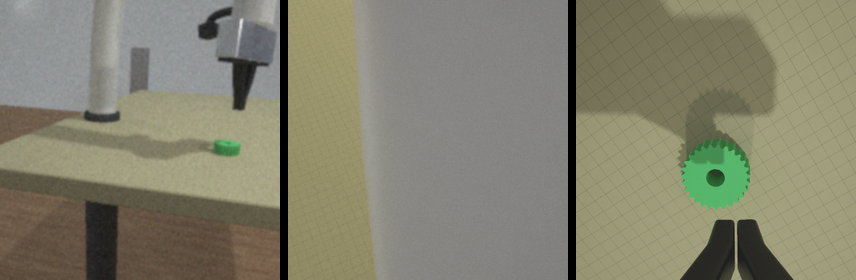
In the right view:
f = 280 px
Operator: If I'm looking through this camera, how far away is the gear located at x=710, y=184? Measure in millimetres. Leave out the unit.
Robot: 185
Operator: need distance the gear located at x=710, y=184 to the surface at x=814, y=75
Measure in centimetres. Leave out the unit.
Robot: 10
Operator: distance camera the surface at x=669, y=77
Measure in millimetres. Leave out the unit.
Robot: 186
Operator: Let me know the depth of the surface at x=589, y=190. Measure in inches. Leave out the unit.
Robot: 8
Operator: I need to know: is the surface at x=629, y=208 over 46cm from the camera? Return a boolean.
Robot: false
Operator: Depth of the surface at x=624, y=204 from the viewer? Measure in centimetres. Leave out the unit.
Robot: 21
